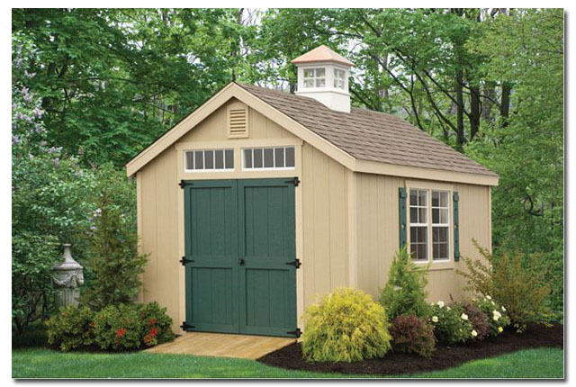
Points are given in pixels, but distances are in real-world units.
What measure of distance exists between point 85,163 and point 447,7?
10.6 m

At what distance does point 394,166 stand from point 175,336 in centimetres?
393

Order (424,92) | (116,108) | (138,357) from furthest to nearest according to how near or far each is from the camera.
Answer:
(424,92)
(116,108)
(138,357)

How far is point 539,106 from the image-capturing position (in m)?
17.2

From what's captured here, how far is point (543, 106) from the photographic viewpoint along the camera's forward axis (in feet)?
56.3

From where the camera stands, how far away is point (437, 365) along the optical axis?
988cm

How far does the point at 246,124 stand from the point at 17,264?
3.75 meters

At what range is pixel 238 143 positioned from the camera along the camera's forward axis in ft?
38.0

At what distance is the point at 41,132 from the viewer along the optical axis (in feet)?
45.2

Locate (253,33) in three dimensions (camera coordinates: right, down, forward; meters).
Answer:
(-0.98, -4.54, 23.45)

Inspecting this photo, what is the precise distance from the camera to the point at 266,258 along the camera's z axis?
11.3 m

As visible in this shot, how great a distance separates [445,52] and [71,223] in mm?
13189

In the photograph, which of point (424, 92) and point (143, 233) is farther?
point (424, 92)

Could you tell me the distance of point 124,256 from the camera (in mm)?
11594

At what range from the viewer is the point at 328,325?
9961mm

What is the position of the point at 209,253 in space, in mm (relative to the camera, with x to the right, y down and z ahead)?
(-1124, 854, 11781)

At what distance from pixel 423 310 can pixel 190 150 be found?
4012 mm

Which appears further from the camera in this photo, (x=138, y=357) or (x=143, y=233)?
(x=143, y=233)

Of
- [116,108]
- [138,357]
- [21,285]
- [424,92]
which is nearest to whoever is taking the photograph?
[138,357]

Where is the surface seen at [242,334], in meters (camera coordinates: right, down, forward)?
(-0.63, 1.96, 11.48)

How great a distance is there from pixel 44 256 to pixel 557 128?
10588mm

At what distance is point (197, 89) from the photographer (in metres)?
20.8

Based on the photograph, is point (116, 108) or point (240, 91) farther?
point (116, 108)
